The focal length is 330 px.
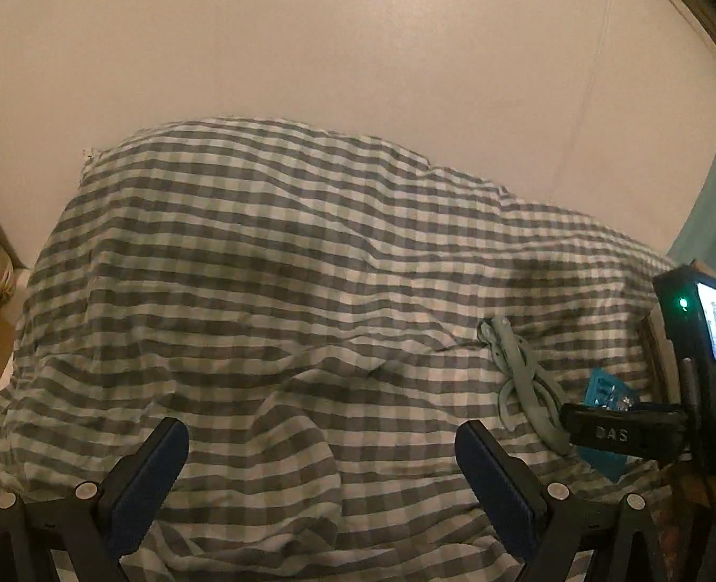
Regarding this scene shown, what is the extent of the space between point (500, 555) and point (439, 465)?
0.067 meters

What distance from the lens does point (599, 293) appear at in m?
0.260

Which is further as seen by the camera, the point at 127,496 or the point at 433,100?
the point at 433,100

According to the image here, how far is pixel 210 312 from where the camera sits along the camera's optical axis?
0.606ft

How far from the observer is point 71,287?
0.156m

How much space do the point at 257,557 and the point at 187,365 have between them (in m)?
0.111

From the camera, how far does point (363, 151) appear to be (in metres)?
0.268

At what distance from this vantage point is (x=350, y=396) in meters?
0.182

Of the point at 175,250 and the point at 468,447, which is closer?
the point at 468,447

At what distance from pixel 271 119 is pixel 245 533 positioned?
30.0cm

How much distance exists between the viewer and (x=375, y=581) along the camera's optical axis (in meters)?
0.101

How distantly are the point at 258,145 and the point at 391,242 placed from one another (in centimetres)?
12.9

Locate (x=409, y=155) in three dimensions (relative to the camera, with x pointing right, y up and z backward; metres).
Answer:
(0.050, 0.126, -0.287)

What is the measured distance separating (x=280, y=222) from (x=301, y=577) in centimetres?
21.1

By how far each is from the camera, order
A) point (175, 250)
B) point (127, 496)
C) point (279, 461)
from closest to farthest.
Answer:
point (127, 496)
point (279, 461)
point (175, 250)

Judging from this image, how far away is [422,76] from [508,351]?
25.1 cm

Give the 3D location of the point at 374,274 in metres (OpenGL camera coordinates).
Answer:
(0.012, 0.012, -0.243)

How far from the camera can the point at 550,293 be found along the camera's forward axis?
26.2cm

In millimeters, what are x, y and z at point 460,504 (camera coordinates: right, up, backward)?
(58, -110, -141)

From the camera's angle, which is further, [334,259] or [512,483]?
[334,259]

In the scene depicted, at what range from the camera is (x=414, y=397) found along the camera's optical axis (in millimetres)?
196

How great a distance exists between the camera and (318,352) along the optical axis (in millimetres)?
182

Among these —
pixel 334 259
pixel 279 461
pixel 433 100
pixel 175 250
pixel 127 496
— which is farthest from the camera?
pixel 433 100
